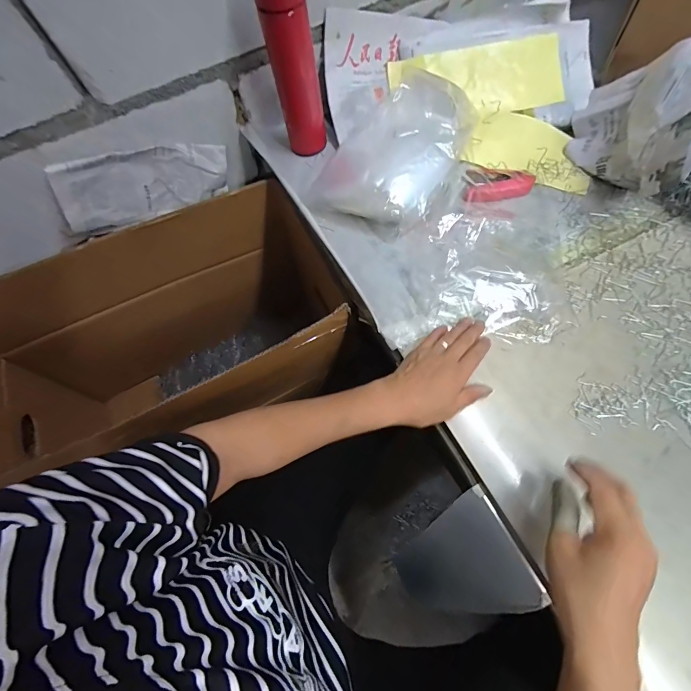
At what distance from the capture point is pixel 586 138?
56.9 centimetres

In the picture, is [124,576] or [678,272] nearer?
[124,576]

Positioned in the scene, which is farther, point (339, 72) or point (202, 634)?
point (339, 72)

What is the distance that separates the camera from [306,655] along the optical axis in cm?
30.2

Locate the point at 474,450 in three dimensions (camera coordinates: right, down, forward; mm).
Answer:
(145, 118, 397)

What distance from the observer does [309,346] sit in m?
0.528

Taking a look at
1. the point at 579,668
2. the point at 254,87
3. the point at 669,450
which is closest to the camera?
the point at 579,668

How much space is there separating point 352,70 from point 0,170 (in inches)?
23.05

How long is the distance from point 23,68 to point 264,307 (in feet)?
1.944

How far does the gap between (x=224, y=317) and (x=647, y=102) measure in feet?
2.858

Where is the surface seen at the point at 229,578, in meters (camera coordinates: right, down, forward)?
(-0.093, 0.187, 0.284)

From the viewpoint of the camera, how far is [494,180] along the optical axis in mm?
529

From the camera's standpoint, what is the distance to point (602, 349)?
0.433 metres

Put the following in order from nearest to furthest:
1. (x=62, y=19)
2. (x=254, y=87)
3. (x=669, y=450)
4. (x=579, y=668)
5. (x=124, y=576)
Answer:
(x=124, y=576)
(x=579, y=668)
(x=669, y=450)
(x=62, y=19)
(x=254, y=87)

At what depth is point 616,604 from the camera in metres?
0.244

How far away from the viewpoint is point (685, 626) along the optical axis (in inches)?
12.42

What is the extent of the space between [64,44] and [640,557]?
858mm

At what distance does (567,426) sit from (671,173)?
0.978 feet

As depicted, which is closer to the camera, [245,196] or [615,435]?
[615,435]

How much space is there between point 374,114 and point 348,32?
0.485 ft

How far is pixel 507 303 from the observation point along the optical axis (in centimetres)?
46.5

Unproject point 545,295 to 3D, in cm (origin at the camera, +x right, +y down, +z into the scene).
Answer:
(26.1, -6.5, 46.1)

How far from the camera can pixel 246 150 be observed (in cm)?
69.3
